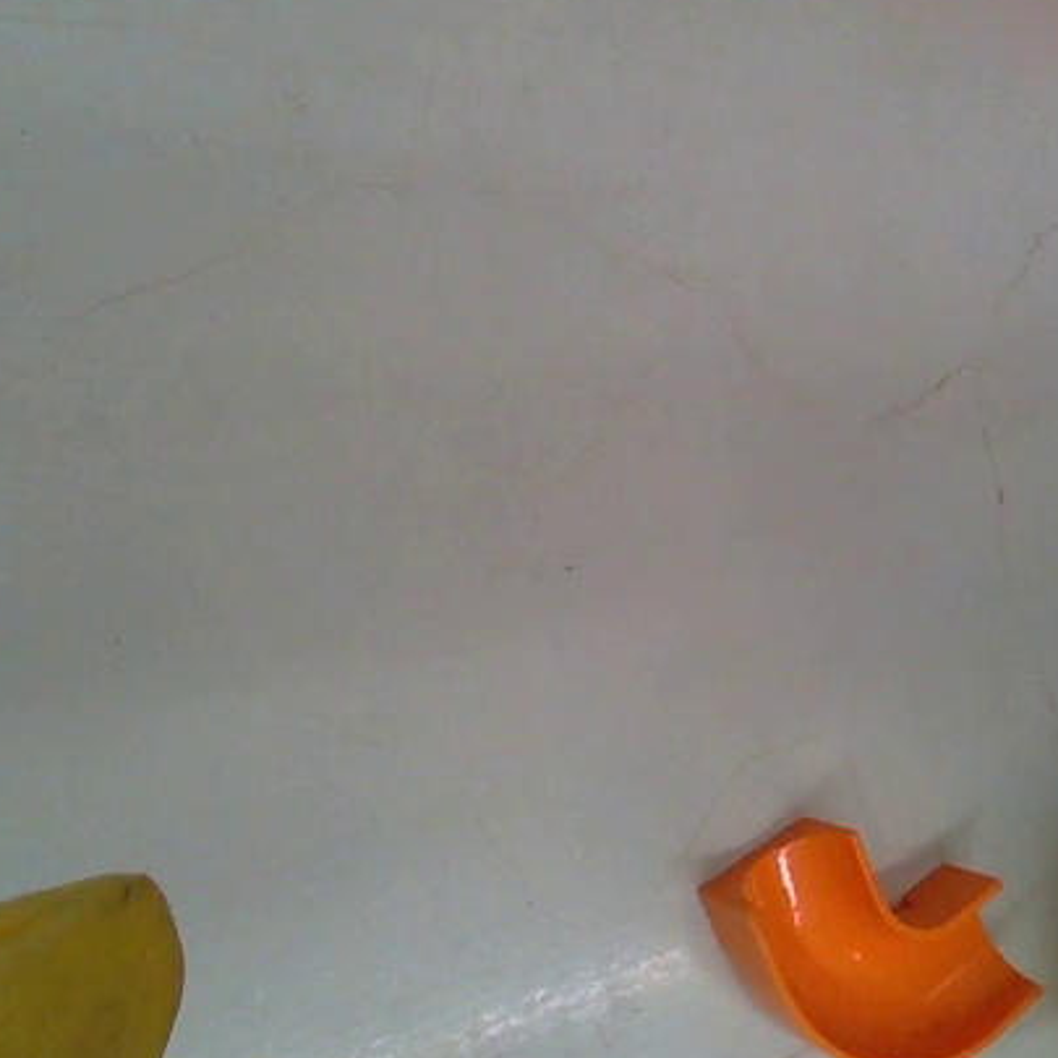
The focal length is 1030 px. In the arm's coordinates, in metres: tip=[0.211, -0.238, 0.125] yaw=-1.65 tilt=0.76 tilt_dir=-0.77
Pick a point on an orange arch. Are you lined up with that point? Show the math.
Orange arch: pixel (865, 946)
Going straight down, the gripper lands at: (375, 798)
Error right in the image: about 0.102 m
Error up in the image: about -0.038 m
Image right, in the arm's axes = (cos(yaw), sin(yaw)) = (cos(-1.65), sin(-1.65)) = (-0.079, -0.997)
Image up, in the arm's axes = (-sin(yaw), cos(yaw)) = (0.997, -0.079)
Move = error right * image right + error up * image up = 0.102 * (-0.079, -0.997) + (-0.038) * (0.997, -0.079) = (-0.046, -0.099) m
Target = tip + move = (0.211, -0.238) + (-0.046, -0.099) = (0.165, -0.337) m
Distance to move = sqrt((-0.046)^2 + (-0.099)^2) = 0.109 m
Lined up (within 0.02 m)? 0.109 >= 0.02, so no
